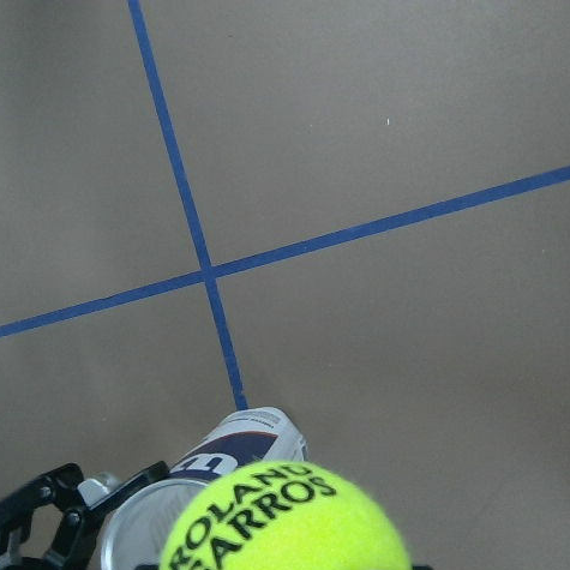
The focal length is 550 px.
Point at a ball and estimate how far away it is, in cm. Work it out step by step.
Location: (274, 519)
Edge pixels: (178, 518), (388, 518)
Apparent size = 388 - 178 = 210 px
Real size: about 5.7 cm
Depth = focal length * real size / apparent size = 550 * 5.7 / 210 = 14.9 cm
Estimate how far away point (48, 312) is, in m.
0.505
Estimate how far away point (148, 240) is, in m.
0.480
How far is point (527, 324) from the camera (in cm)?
40.9
